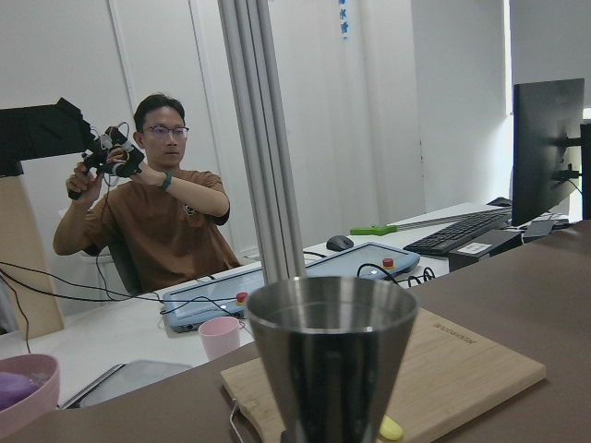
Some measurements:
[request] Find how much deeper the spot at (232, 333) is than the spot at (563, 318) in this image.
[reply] 0.15 m
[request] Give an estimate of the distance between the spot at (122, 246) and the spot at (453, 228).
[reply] 1.15 m
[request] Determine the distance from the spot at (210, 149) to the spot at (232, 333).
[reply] 1.94 m
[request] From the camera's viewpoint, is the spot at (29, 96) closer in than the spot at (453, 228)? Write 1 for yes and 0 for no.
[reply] 0
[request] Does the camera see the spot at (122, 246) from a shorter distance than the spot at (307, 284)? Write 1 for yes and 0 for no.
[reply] 0
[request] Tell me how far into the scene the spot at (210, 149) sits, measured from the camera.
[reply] 2.55 m
